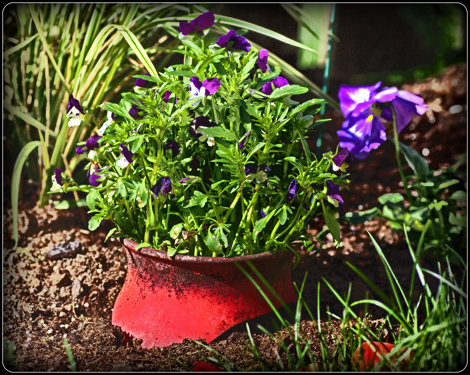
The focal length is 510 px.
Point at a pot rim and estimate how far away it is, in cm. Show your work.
Pixel: (198, 258)
Edges: (119, 241), (288, 249)
Span in pixels = √((288 - 119)² + (249 - 241)²) = 169 px
True span ≈ 15.0 cm
Distance from the camera = focal length × true span / span in pixels = 510 × 15.0 / 169 = 45.3 cm
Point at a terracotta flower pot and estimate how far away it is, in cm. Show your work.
Pixel: (195, 293)
Edges: (115, 304), (291, 280)
Span in pixels = √((291 - 115)² + (304 - 280)²) = 178 px
True span ≈ 16.3 cm
Distance from the camera = focal length × true span / span in pixels = 510 × 16.3 / 178 = 46.7 cm
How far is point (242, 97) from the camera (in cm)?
45.5
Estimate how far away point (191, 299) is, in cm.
46.8
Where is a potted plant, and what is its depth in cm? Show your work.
Pixel: (208, 188)
Edges: (177, 340), (236, 33)
Span in pixels = √((236 - 177)² + (340 - 33)²) = 313 px
True span ≈ 28.5 cm
Distance from the camera = focal length × true span / span in pixels = 510 × 28.5 / 313 = 46.4 cm
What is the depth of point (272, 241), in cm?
46.5
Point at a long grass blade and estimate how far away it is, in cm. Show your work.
Pixel: (17, 183)
Edges: (13, 248), (27, 143)
Span in pixels = √((27 - 13)² + (248 - 143)²) = 106 px
True span ≈ 11.4 cm
Distance from the camera = focal length × true span / span in pixels = 510 × 11.4 / 106 = 54.8 cm
